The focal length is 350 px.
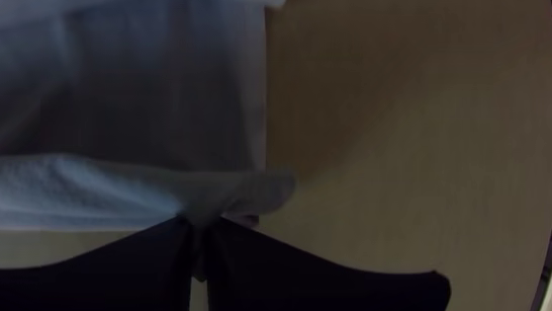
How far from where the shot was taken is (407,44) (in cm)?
21.9

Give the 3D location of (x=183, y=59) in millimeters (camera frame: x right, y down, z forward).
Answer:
(-55, -58, 200)

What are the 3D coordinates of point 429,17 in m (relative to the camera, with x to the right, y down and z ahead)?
(0.115, -0.094, 0.219)

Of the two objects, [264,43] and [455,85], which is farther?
[455,85]

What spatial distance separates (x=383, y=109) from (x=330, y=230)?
0.086 metres

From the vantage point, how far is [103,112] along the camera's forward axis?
19.8 cm

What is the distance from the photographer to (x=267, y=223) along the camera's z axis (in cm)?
22.3

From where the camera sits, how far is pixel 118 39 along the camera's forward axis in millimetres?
193

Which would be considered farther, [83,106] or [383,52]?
[383,52]

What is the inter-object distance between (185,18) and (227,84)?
0.160 feet

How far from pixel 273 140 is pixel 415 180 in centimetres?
10.6

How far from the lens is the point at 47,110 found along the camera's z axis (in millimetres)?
193

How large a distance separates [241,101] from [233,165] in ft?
0.128

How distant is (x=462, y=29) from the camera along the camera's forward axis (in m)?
0.224

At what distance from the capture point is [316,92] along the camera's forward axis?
215 mm

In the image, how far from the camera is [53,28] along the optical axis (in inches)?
7.28

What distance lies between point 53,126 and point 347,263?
0.222 m

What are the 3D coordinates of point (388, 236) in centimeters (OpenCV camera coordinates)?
(8.2, 5.7, 23.5)

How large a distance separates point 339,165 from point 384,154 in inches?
1.31

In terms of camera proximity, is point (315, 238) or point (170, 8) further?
point (315, 238)

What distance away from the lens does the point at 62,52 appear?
18.9cm
